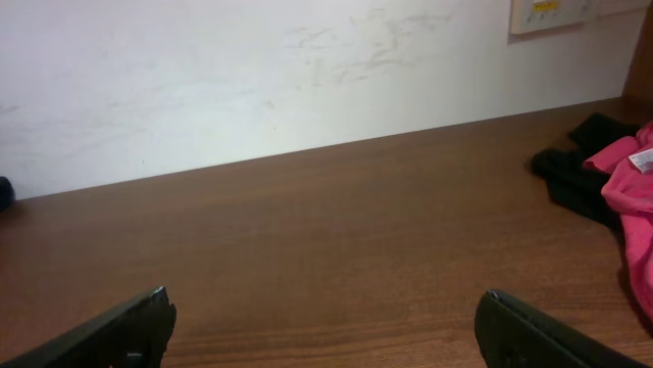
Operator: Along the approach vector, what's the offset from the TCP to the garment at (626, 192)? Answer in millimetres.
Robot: Estimated 231 millimetres.
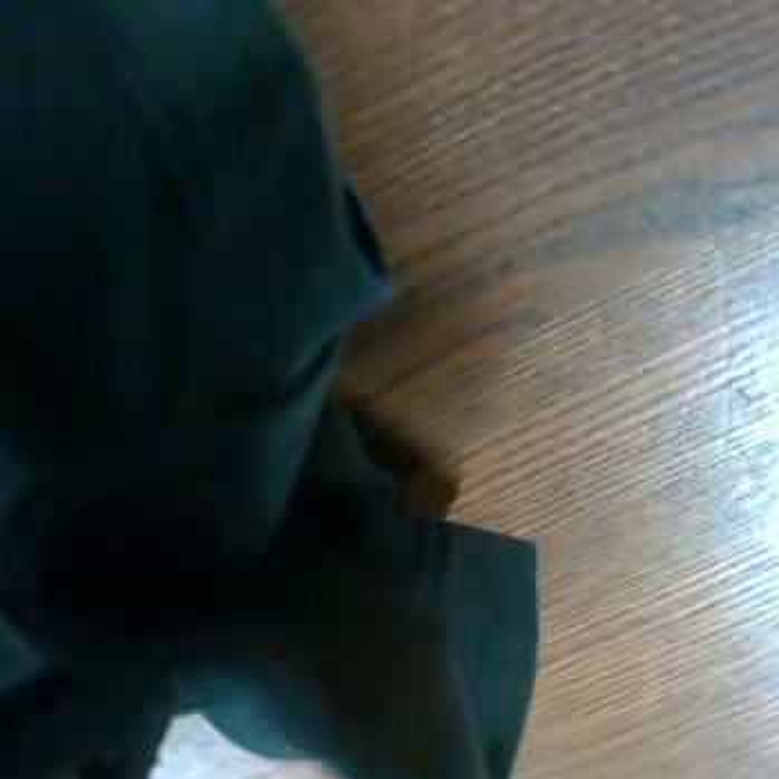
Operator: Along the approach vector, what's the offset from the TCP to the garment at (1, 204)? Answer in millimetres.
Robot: Estimated 38 millimetres.
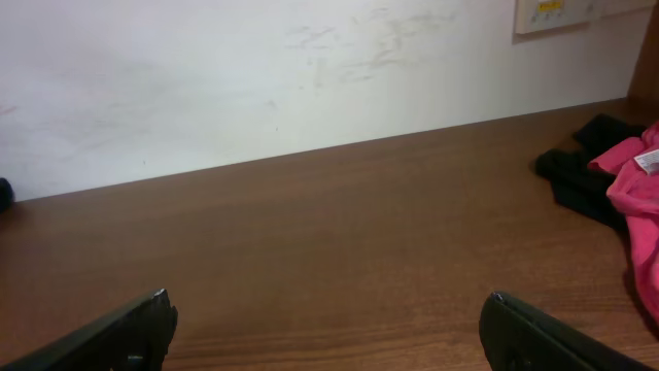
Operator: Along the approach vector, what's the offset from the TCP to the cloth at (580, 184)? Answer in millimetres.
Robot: Estimated 269 millimetres.
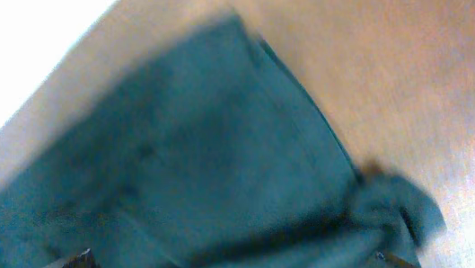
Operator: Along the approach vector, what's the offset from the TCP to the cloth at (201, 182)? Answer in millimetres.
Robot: Estimated 174 millimetres.
